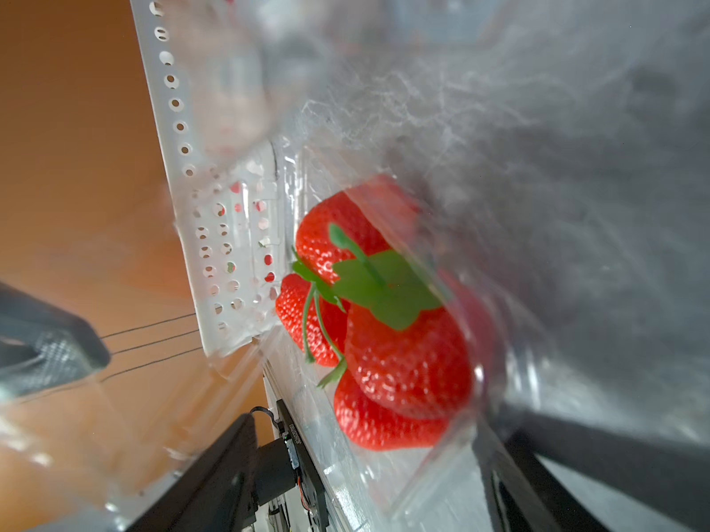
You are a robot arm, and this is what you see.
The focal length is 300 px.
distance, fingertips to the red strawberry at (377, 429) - 0.003 m
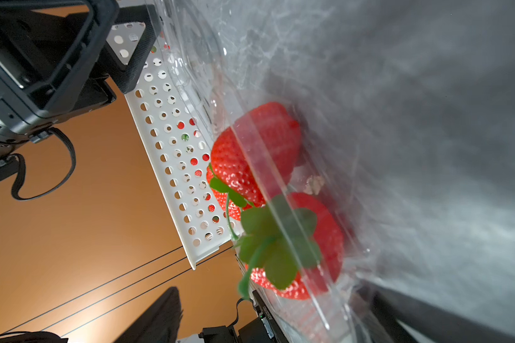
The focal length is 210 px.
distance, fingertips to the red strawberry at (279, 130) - 0.070 m
